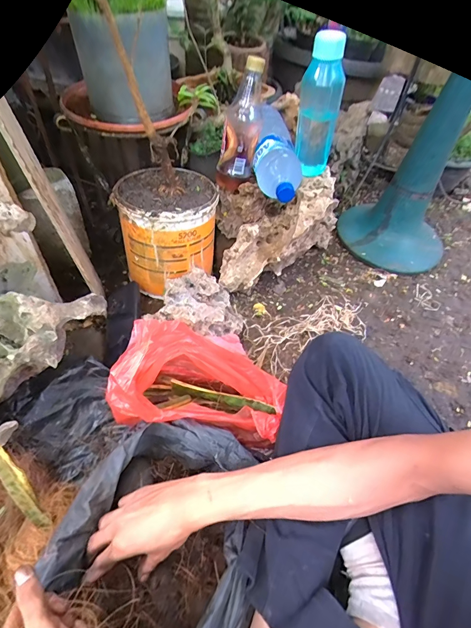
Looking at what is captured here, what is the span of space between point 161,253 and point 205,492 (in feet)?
1.260

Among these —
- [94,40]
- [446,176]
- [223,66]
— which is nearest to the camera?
[94,40]

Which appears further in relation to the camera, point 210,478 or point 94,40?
point 94,40

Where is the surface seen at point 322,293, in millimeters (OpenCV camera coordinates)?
(205, -49, 789)

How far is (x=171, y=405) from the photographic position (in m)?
0.542

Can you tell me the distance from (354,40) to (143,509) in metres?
1.329

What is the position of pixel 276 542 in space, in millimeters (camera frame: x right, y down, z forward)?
(48, 269, 395)

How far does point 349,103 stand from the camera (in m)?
0.997

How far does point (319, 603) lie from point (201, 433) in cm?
22.3

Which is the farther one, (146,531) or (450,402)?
(450,402)

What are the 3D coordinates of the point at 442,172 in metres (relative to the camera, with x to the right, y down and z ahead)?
(0.718, -0.490, 1.162)

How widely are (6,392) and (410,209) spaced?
1.005 metres

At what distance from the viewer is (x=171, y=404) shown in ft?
1.788

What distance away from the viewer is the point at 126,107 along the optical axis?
0.565 meters

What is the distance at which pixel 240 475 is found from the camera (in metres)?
0.389

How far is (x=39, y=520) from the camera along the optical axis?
401 mm

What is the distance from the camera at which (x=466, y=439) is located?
1.062 ft

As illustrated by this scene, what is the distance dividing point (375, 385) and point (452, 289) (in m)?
0.590

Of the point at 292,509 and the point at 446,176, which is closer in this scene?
the point at 292,509

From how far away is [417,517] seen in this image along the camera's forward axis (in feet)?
1.229

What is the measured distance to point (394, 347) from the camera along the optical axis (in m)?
0.722

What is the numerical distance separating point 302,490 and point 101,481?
0.242 metres

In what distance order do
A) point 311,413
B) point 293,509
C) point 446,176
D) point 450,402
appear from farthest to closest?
point 446,176
point 450,402
point 311,413
point 293,509
